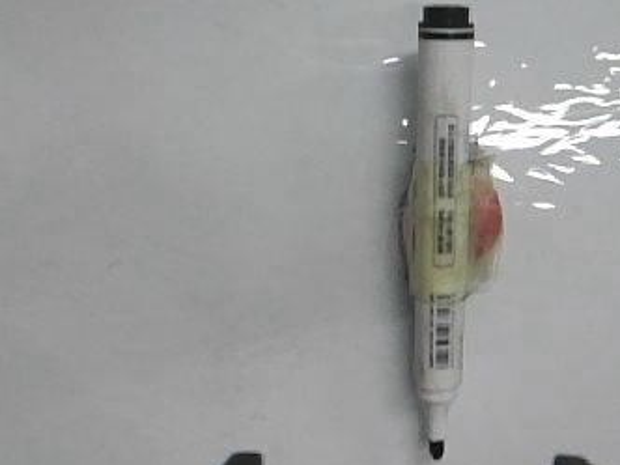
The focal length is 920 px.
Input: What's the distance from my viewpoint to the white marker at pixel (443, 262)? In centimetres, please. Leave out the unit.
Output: 26.1
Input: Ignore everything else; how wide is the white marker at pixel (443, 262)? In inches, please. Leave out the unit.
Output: 0.6
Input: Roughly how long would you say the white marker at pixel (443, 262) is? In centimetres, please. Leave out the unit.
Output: 13.6
